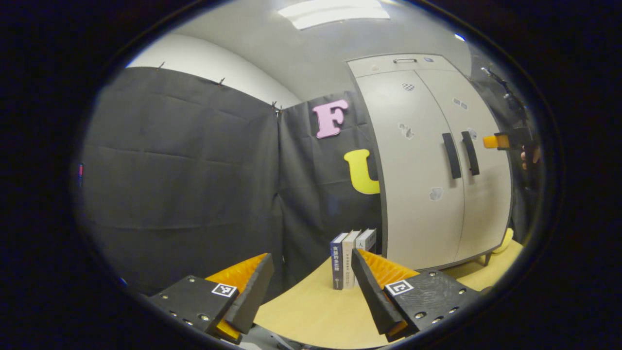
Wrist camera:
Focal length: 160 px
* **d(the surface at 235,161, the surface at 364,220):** 0.996 m.
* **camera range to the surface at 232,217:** 0.853 m.
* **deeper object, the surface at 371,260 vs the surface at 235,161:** The surface at 235,161.
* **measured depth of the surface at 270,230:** 1.104 m.
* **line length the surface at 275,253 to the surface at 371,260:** 1.188 m.
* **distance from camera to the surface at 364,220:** 1.015 m.
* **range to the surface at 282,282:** 1.081 m.
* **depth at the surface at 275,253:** 1.084 m.
